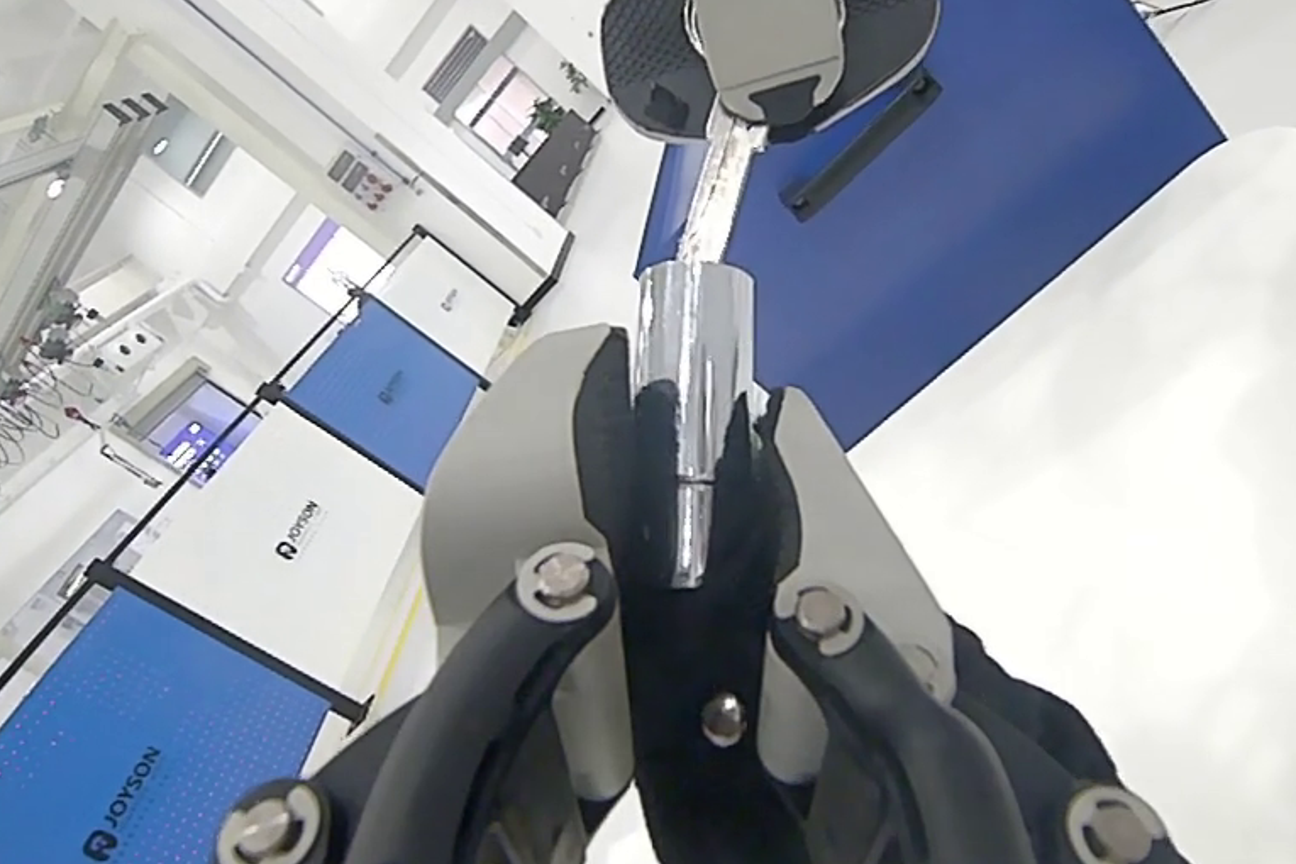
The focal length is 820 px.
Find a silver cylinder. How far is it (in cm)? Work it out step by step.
Location: (698, 305)
Opposite edges: (691, 261), (696, 585)
Span in the image = √((696 − 691)² + (585 − 261)²) = 324 px
Real span ≈ 4.9 cm
Distance from the camera = focal length × real span / span in the image = 820 × 4.9 / 324 = 12.4 cm
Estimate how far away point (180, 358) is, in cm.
572.8
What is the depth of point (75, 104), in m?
5.007
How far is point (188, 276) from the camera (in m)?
6.190
